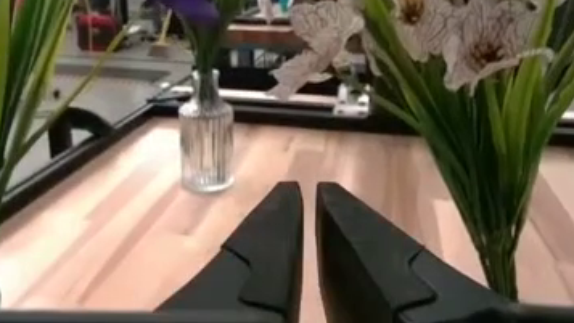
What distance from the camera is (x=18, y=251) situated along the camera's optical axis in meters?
0.453

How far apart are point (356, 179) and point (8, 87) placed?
487mm

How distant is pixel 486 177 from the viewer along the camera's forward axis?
0.192m

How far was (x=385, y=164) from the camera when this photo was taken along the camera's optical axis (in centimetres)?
65.3

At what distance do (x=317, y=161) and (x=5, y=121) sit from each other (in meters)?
0.522

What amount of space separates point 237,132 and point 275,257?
691 mm

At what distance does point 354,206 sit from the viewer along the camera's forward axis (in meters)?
0.091

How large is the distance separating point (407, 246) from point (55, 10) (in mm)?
146

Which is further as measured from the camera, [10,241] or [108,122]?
[108,122]

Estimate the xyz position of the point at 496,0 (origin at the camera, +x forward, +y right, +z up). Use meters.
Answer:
(0.156, 0.063, 0.049)

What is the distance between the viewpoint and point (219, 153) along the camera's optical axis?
0.569 m

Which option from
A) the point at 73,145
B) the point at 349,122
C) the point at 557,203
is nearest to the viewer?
the point at 557,203

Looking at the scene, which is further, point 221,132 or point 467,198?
point 221,132

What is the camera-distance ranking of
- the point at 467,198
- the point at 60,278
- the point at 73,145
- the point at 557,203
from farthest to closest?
the point at 73,145 > the point at 557,203 > the point at 60,278 > the point at 467,198

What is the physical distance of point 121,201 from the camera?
0.546 m

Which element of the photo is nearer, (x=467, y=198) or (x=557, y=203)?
(x=467, y=198)

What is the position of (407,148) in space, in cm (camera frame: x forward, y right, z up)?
(70.1, 16.0, 1.8)

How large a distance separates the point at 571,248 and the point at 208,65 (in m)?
0.384

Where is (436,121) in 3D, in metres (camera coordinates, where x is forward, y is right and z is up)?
(0.183, 0.052, 0.014)

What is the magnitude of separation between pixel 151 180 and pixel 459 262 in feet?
1.104

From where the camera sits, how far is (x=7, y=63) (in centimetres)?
15.1

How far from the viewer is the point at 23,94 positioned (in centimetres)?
16.1

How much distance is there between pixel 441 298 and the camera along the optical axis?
2.50 inches
